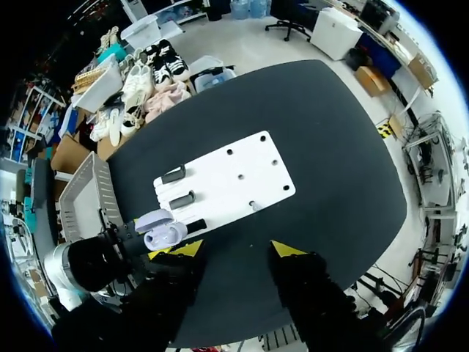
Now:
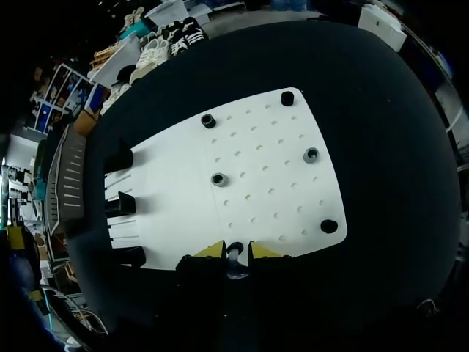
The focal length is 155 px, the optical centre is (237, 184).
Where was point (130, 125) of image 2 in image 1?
[168, 152]
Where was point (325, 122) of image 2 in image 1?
[280, 145]
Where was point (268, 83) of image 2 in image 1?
[252, 128]
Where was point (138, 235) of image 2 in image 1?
[196, 214]
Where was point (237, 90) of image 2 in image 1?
[237, 133]
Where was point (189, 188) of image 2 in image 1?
[226, 183]
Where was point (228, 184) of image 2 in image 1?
[244, 178]
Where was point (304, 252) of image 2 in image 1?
[279, 200]
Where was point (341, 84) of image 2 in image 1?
[289, 122]
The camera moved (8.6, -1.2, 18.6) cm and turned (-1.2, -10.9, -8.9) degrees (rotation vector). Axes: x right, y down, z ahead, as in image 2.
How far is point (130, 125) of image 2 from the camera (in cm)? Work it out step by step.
Match in image 1: (168, 152)
Lens distortion: too large to triangulate
Depth by eye ~ 19.4 cm
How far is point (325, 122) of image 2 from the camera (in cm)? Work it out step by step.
Match in image 1: (280, 145)
Lens distortion: too large to triangulate
Depth by eye ~ 12.9 cm
